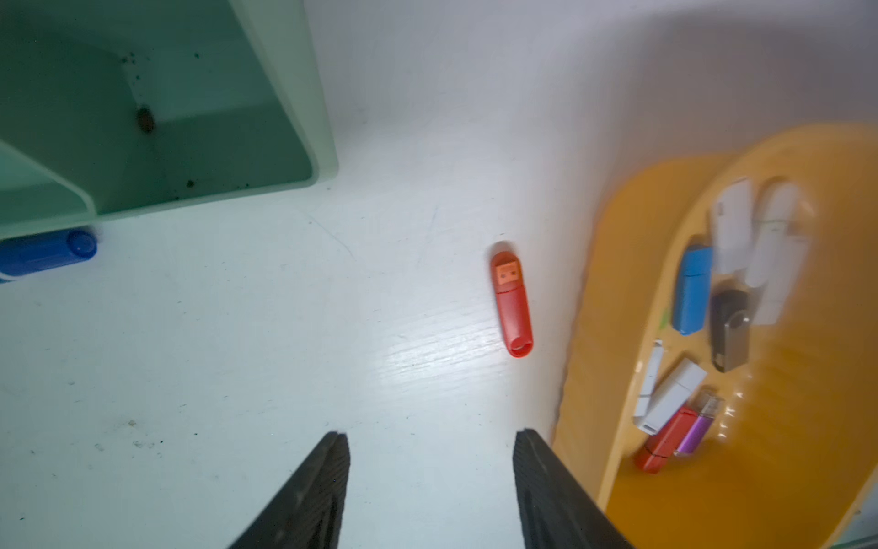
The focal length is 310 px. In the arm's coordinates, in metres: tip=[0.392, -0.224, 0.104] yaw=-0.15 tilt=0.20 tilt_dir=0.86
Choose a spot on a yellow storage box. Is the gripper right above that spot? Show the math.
Yellow storage box: pixel (617, 266)
Spot straight below the gripper: (418, 313)
Offset right in the picture ~ 0.095 m
Offset up in the picture ~ 0.034 m
Picture right, in the arm's axes = (cos(yaw), sin(yaw)) = (cos(-0.15), sin(-0.15)) = (0.989, -0.149)
Picture up, in the arm's axes = (-sin(yaw), cos(yaw)) = (0.149, 0.989)
Move = offset right * picture right + offset up * picture up = 0.095 * (0.989, -0.149) + 0.034 * (0.149, 0.989) = (0.099, 0.019) m
Target = tip + move = (0.392, -0.224) + (0.099, 0.019) = (0.491, -0.205) m
Length of the move = sqrt(0.099**2 + 0.019**2) = 0.101 m
Lined up (within 0.02 m)? 0.101 >= 0.02, so no
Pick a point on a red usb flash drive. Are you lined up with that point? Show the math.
Red usb flash drive: pixel (512, 304)
Spot straight below the gripper: (418, 313)
Offset right in the picture ~ 0.054 m
Offset up in the picture ~ 0.006 m
Picture right, in the arm's axes = (cos(yaw), sin(yaw)) = (cos(-0.15), sin(-0.15)) = (0.989, -0.149)
Picture up, in the arm's axes = (-sin(yaw), cos(yaw)) = (0.149, 0.989)
Move = offset right * picture right + offset up * picture up = 0.054 * (0.989, -0.149) + 0.006 * (0.149, 0.989) = (0.054, -0.002) m
Target = tip + move = (0.392, -0.224) + (0.054, -0.002) = (0.446, -0.226) m
Length of the move = sqrt(0.054**2 + (-0.002)**2) = 0.054 m
Lined up (within 0.02 m)? 0.054 >= 0.02, so no
